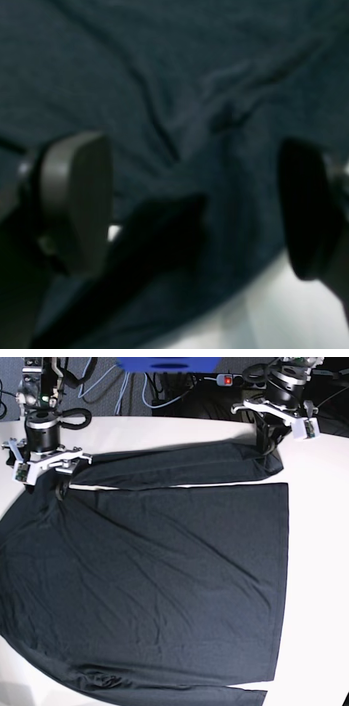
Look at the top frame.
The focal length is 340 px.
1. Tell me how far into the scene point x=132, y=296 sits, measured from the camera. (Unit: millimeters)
Somewhere near 150 millimeters.
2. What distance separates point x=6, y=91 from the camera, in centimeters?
Around 20.7 centimeters.
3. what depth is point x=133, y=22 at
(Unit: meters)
The camera is 0.221 meters from point x=133, y=22.
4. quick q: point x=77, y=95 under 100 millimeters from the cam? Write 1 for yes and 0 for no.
0
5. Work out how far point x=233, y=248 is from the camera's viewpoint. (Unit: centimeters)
Point x=233, y=248 sits about 15.5 centimeters away.
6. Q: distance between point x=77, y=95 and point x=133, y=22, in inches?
My estimate is 2.5 inches.
